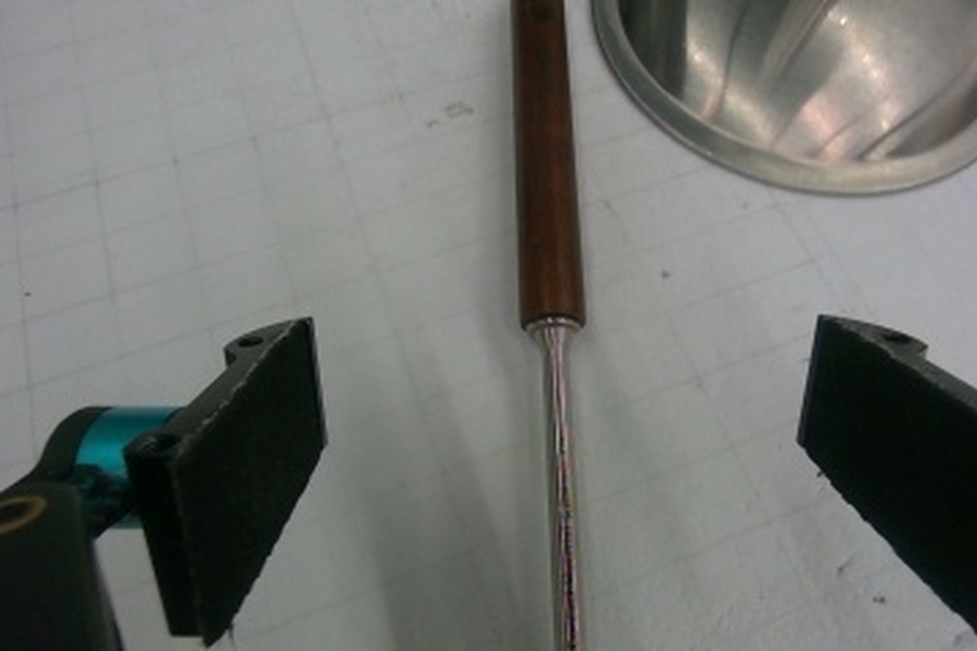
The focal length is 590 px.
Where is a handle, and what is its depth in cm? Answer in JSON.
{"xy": [544, 145], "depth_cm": 16.1}
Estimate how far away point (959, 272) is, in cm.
16.7
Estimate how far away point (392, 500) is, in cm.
14.4
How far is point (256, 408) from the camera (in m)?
0.075
